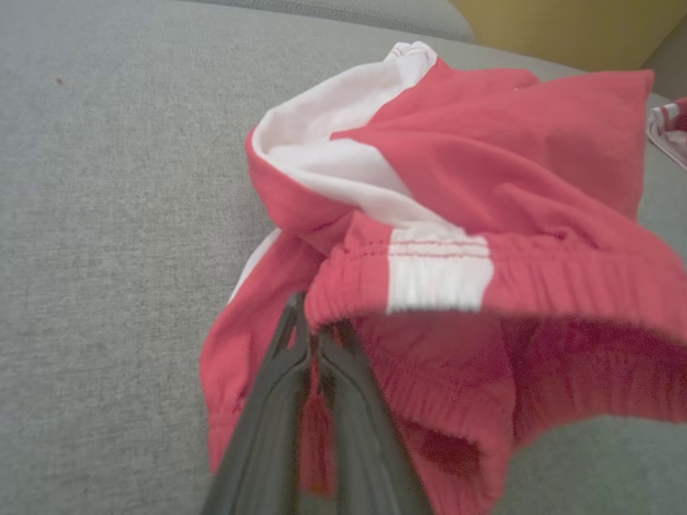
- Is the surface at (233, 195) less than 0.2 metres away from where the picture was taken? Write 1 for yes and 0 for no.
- 1
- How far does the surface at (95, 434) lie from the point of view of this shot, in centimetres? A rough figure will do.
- 9 centimetres.
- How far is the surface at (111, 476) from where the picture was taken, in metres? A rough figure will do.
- 0.08 metres.
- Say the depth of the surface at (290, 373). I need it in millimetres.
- 70 millimetres.
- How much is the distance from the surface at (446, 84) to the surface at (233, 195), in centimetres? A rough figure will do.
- 13 centimetres.
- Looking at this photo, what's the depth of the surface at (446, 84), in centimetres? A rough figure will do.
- 19 centimetres.
